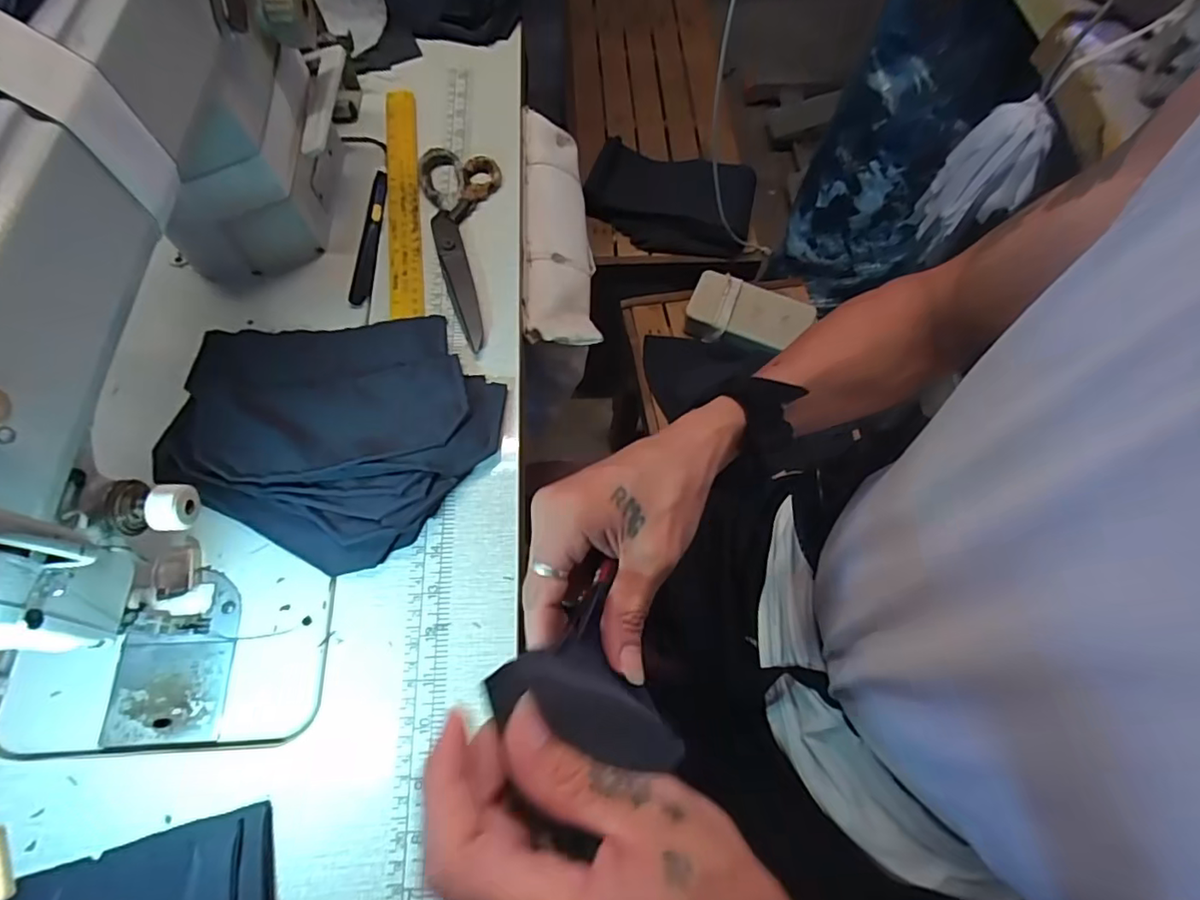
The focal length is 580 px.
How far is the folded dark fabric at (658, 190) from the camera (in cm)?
89.6
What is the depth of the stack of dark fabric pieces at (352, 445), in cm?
39.0
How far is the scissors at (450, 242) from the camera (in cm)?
46.3
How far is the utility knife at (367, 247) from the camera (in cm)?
46.3
